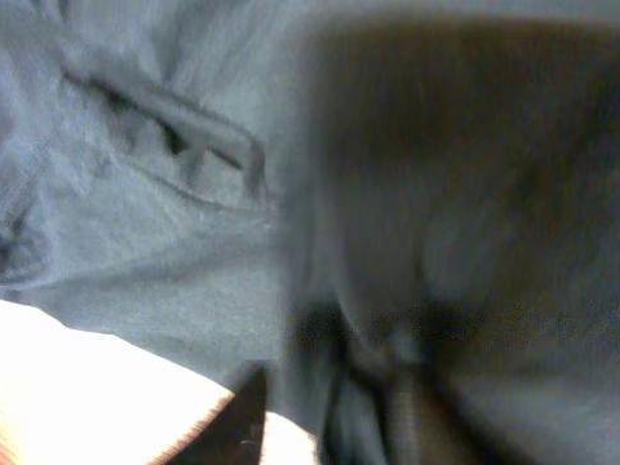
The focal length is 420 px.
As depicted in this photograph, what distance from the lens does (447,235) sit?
0.517 feet

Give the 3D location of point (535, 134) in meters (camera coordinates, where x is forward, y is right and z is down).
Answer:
(0.139, 0.078, -0.033)

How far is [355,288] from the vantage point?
0.560 ft

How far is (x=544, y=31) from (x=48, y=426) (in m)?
0.386

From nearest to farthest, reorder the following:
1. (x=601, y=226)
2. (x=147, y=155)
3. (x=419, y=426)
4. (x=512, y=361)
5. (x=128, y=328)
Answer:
(x=419, y=426), (x=601, y=226), (x=512, y=361), (x=147, y=155), (x=128, y=328)

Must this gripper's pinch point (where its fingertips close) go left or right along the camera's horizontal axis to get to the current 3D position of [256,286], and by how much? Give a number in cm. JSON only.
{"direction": "left", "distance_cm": 2.9}

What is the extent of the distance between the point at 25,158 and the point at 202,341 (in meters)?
0.127

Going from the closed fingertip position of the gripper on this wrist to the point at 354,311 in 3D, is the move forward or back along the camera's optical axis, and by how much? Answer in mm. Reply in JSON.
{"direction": "forward", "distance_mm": 79}

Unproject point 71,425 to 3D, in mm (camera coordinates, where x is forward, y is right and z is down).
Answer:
(305, -168, 137)

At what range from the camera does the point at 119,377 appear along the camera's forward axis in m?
0.272

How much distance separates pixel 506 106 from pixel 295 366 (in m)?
0.140

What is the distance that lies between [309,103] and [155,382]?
19.7 cm

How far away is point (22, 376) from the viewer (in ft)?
1.037

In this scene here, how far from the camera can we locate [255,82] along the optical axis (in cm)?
16.4

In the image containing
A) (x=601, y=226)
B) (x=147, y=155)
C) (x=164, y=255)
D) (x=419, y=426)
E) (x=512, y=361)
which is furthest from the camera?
(x=164, y=255)

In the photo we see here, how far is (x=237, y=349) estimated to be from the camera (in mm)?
212

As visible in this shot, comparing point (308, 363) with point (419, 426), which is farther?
point (308, 363)

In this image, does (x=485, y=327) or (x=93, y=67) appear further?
(x=93, y=67)

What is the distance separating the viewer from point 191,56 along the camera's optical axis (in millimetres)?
170

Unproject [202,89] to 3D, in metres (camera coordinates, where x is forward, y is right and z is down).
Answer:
(0.173, -0.044, -0.058)

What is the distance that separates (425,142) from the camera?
14.9 centimetres

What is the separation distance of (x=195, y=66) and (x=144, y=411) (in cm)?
21.3

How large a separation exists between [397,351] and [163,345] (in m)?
0.131

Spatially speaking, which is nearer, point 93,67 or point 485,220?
point 485,220

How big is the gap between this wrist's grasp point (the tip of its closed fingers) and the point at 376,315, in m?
0.081

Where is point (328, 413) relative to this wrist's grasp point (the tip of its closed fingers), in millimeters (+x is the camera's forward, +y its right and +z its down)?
(96, 3, 48)

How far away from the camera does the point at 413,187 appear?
0.155 metres
